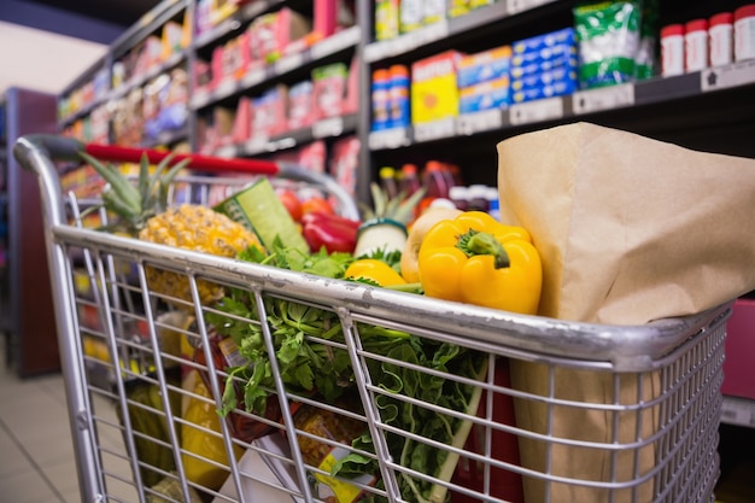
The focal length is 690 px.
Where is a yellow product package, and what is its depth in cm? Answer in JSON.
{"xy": [204, 438], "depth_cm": 74.5}
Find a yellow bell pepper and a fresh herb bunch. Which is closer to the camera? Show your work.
Yellow bell pepper: pixel (481, 263), depth ~ 54.3 cm
Fresh herb bunch: pixel (292, 335), depth ~ 60.2 cm
Depths: 54.3 < 60.2
Closer: yellow bell pepper
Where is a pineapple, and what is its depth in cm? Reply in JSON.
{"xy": [170, 224], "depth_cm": 84.7}
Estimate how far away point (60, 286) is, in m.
0.76
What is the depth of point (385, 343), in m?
0.57
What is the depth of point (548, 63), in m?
1.14
